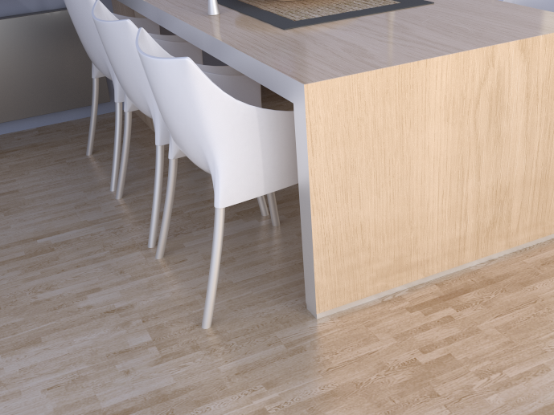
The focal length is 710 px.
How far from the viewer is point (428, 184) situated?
6.89 ft

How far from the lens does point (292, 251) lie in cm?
249

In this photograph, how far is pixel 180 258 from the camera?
2.50 m

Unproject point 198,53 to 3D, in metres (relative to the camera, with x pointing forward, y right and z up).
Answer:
(2.88, -0.31, 0.61)

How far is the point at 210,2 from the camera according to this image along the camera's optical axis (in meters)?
2.61

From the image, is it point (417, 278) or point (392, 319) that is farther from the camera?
point (417, 278)

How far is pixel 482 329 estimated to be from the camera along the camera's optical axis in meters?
2.01

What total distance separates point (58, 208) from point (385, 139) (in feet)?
5.10

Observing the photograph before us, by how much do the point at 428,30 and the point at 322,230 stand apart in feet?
2.37

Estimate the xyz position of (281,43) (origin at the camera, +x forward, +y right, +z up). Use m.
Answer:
(2.18, 0.01, 0.49)

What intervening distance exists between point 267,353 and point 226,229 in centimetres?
78

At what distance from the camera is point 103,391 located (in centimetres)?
189

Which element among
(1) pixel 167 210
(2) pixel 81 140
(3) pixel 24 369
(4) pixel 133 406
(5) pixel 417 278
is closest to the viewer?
(4) pixel 133 406

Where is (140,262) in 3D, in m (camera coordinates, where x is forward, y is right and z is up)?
(2.49, -0.48, -0.19)

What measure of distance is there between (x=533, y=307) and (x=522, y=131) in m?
0.54

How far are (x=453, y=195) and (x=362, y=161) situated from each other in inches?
14.7

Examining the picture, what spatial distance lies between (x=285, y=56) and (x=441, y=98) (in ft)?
1.49

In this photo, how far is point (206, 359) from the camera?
198 cm

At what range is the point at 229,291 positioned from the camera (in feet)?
7.50

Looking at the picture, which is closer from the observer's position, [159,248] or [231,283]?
[231,283]

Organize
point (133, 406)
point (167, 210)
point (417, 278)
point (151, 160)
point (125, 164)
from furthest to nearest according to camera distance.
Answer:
point (151, 160) > point (125, 164) > point (167, 210) > point (417, 278) > point (133, 406)

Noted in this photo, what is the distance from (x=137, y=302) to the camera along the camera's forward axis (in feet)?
7.45

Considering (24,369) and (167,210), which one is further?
(167,210)
